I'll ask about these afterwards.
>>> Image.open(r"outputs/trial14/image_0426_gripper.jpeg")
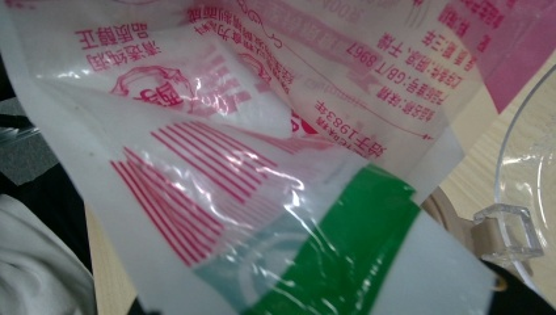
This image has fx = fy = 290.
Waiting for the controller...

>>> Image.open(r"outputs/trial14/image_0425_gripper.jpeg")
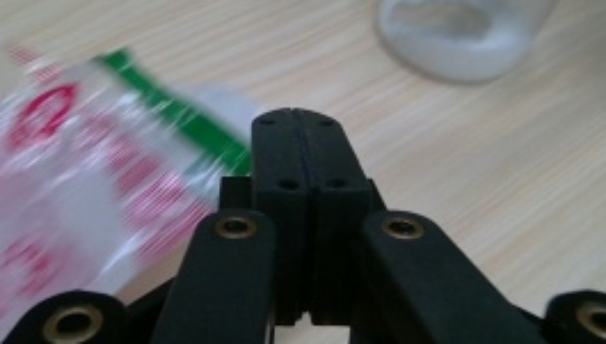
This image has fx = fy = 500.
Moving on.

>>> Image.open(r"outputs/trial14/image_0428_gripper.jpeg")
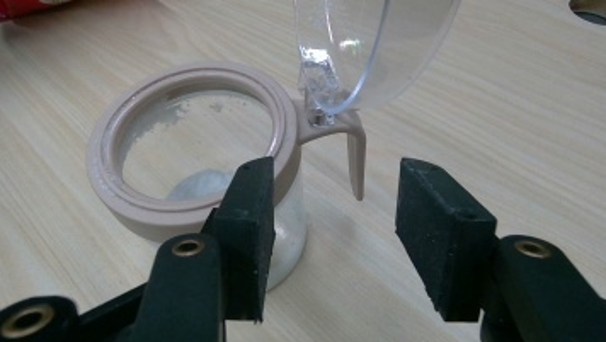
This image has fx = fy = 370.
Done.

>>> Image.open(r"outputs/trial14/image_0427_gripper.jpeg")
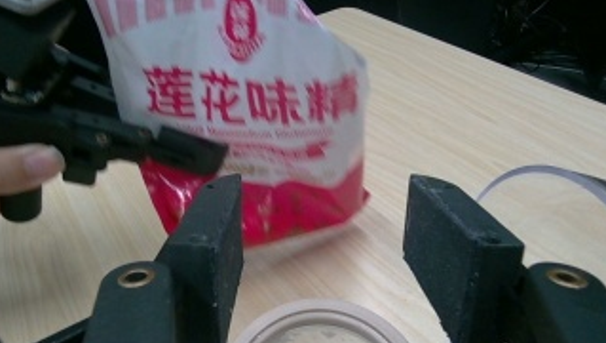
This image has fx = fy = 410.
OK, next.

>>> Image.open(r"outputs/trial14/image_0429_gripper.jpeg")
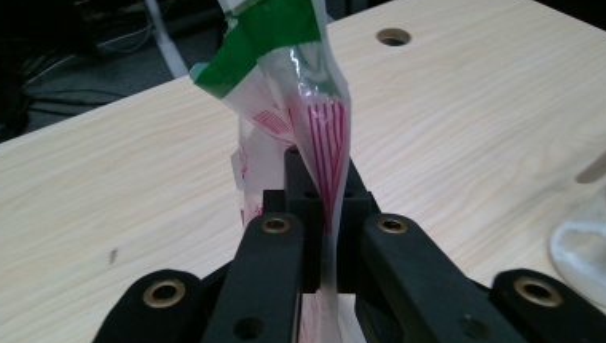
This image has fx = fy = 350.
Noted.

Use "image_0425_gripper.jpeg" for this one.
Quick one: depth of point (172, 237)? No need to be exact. 0.14 meters
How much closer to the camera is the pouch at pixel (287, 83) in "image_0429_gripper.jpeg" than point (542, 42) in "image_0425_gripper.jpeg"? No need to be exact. 0.19 meters
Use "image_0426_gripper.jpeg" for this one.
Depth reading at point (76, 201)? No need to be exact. 0.33 meters
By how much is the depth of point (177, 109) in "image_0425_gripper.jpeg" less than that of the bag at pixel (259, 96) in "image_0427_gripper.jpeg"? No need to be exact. 0.07 meters
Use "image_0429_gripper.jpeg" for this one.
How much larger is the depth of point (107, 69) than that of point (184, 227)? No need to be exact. 1.19 meters
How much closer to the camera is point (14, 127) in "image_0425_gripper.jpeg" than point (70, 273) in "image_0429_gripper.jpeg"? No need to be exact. 0.13 meters
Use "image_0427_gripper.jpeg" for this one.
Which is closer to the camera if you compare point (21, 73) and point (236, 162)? point (21, 73)
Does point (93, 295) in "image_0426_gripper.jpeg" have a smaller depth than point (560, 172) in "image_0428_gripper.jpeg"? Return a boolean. false
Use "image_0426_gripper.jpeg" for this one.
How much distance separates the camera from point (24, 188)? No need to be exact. 0.34 meters
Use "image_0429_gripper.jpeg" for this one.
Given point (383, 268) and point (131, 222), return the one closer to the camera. point (383, 268)
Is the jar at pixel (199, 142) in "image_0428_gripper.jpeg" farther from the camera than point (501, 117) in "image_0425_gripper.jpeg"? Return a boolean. false
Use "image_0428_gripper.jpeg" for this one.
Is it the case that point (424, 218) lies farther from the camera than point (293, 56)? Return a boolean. false
